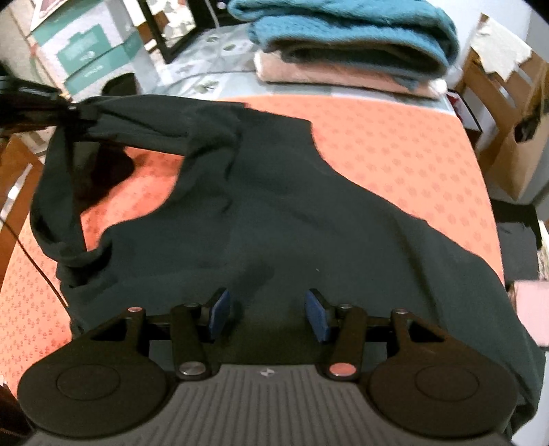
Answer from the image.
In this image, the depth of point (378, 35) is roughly 22 centimetres.
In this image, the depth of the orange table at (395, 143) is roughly 28 centimetres.
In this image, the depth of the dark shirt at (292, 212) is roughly 24 centimetres.
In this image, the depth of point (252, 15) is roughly 28 centimetres.
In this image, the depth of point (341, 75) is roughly 33 centimetres.
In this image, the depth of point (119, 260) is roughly 24 centimetres.
